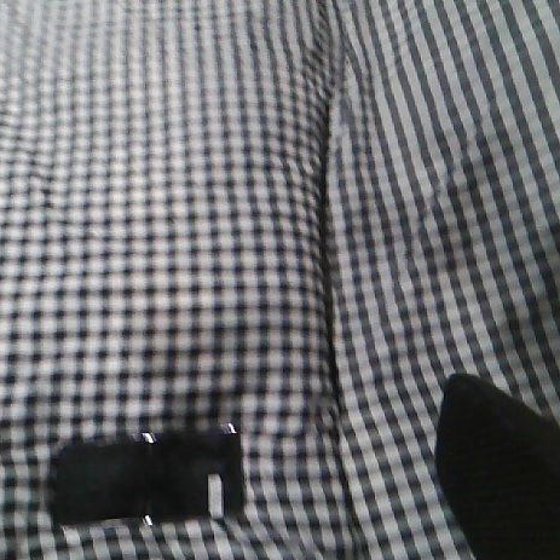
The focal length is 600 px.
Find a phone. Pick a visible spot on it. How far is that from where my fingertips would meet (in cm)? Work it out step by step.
Where the fingertips would meet: pixel (223, 419), depth ≈ 12.0 cm
Phone: pixel (148, 478), depth ≈ 51.5 cm
Forward = object depth − fingertip depth = 51.5 − 12.0 = 39.5 cm
Right of the fingertips ≈ -6.4 cm
Down from the fingertips ≈ 14.9 cm
Straight-line distance = √(forward² + right² + down²) = √(39.5² + (-6.4)² + 14.9²) = 42.7 cm
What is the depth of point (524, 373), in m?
0.547
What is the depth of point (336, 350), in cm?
60.8
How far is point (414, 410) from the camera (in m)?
0.565
